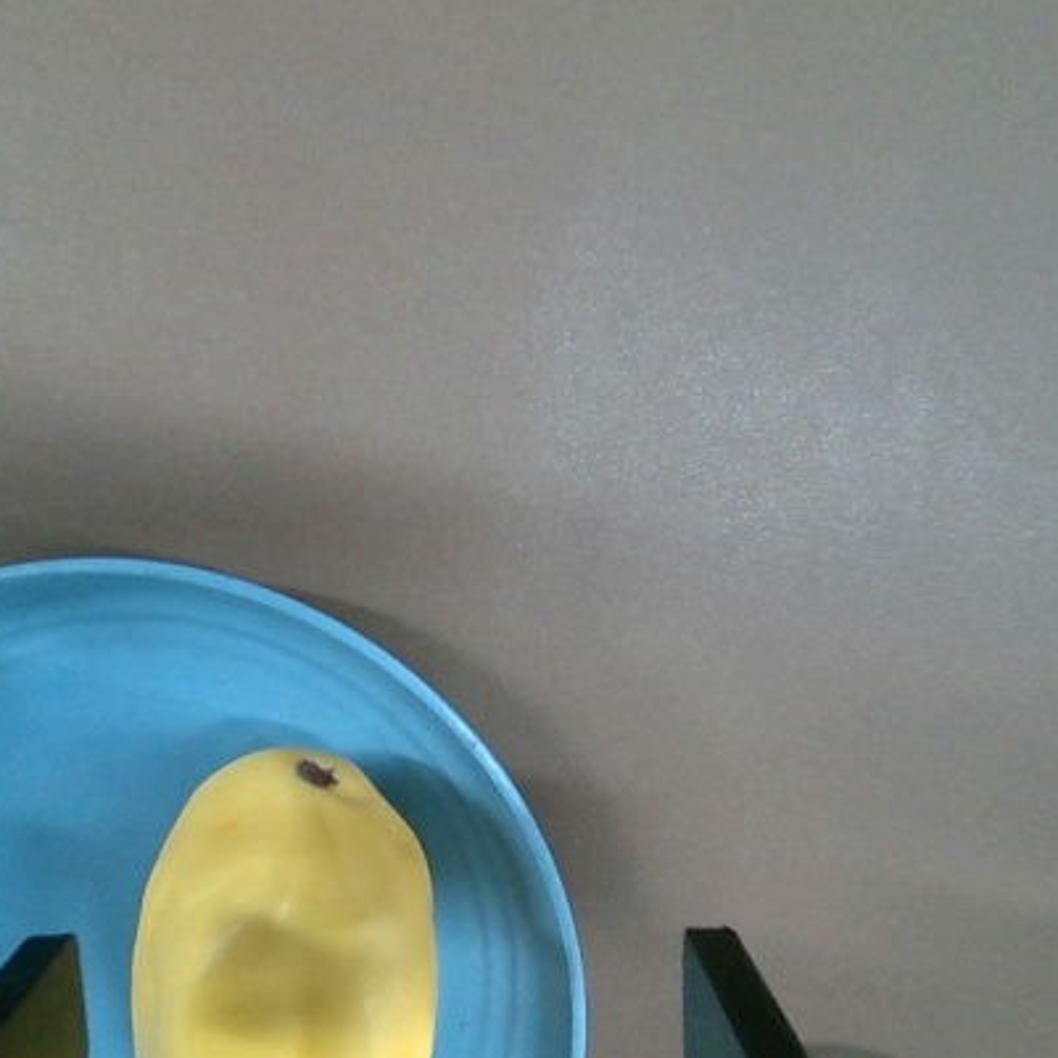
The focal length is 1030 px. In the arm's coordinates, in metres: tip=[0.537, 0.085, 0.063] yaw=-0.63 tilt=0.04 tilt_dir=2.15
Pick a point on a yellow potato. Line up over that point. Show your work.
Yellow potato: pixel (286, 940)
Where the gripper would land: (392, 937)
Error right in the picture ≈ -0.017 m
Error up in the picture ≈ 0.003 m
Picture right, in the arm's axes = (cos(yaw), sin(yaw)) = (cos(-0.63), sin(-0.63)) = (0.808, -0.589)
Picture up, in the arm's axes = (-sin(yaw), cos(yaw)) = (0.589, 0.808)
Move = error right × picture right + error up × picture up = -0.017 × (0.808, -0.589) + 0.003 × (0.589, 0.808) = (-0.012, 0.012) m
Goal = tip + move = (0.537, 0.085) + (-0.012, 0.012) = (0.525, 0.097) m
Length of the move = √((-0.012)² + 0.012²) = 0.017 m
Lined up before moving (within 0.02 m)? 0.017 < 0.02, so yes
